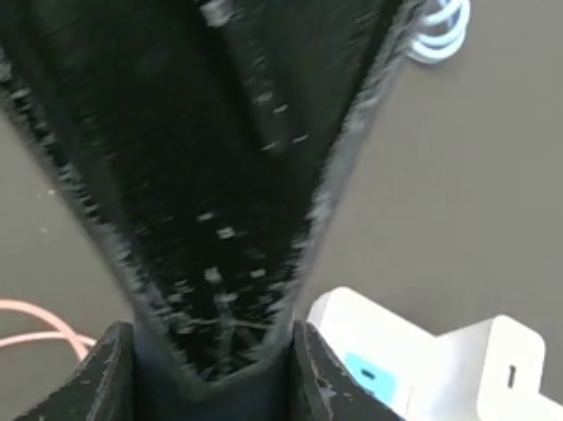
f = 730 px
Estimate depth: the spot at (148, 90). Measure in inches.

3.0 inches

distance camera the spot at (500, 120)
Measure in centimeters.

53.1 centimeters

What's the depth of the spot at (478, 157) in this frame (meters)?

0.507 meters

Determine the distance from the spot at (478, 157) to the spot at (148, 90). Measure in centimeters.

45.6 centimeters

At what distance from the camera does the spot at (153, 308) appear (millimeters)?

93 millimeters

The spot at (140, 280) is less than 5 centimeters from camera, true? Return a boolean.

False

